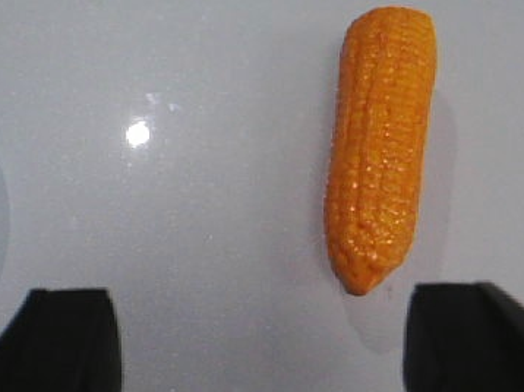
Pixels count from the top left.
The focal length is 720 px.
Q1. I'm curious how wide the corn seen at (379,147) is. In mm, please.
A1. 39

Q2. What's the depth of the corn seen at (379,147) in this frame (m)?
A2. 0.299

